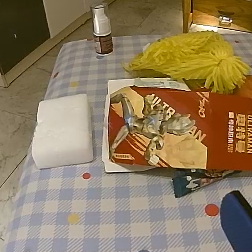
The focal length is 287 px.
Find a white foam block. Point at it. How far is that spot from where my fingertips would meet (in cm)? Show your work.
Where the fingertips would meet: pixel (104, 195), depth ~ 13.1 cm
White foam block: pixel (64, 129), depth ~ 33.9 cm
Ahead = object depth - fingertip depth = 33.9 - 13.1 = 20.8 cm
Right of the fingertips ~ -4.8 cm
Down from the fingertips ~ -2.4 cm
Total distance = sqrt(ahead**2 + right**2 + down**2) = sqrt(20.8**2 + (-4.8)**2 + (-2.4)**2) = 21.5 cm
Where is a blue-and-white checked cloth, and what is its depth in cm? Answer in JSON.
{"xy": [105, 225], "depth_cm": 27.0}
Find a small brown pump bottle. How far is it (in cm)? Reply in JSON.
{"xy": [102, 32], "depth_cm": 49.6}
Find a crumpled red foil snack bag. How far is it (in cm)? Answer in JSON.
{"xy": [185, 127], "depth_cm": 28.5}
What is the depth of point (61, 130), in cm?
33.8
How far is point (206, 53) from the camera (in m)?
0.333
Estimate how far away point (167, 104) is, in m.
0.295
